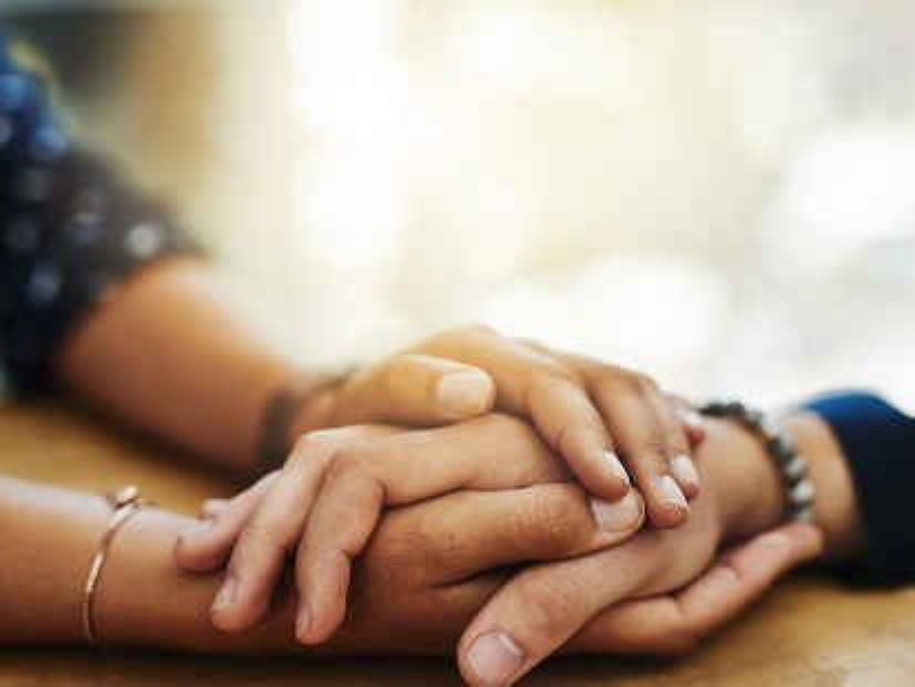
- For my depth test, please say which of pixel (69, 322) and pixel (909, 528) is the farther object.
- pixel (69, 322)
- For my depth test, please say which of pixel (65, 564) and pixel (138, 346) is the farther object.
- pixel (138, 346)
- Please report the distance between the lens and the black beaded bracelet at (778, 455). (Unit: cm)
- 58.2 centimeters
- How far does the thin bracelet at (114, 526) lie from the point of view of this shot (cm)?
- 52.4 centimeters
- how far apart the black beaded bracelet at (778, 455) and pixel (909, 528)
(Unit: cm)
- 5.6 centimeters
- Determine the distance from the thin bracelet at (114, 526) to pixel (65, 564). (Unit: cm)
- 2.1 centimeters
- distance from pixel (138, 346) to pixel (69, 322) (cm)?
- 4.5 centimeters
